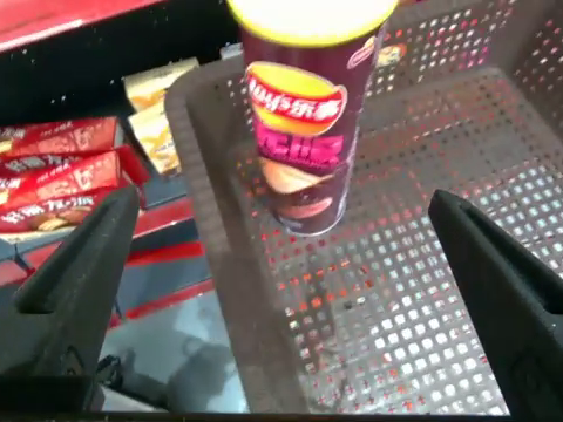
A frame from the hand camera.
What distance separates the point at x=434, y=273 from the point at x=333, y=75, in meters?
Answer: Approximately 0.220 meters.
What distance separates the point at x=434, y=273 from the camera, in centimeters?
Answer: About 31.6 centimeters.
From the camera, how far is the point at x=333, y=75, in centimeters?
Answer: The point at x=333, y=75 sits about 15.1 centimeters away.
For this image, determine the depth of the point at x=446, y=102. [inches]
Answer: I'd say 15.2 inches.
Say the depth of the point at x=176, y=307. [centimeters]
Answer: Roughly 108.6 centimeters from the viewpoint.
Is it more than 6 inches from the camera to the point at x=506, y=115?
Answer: Yes
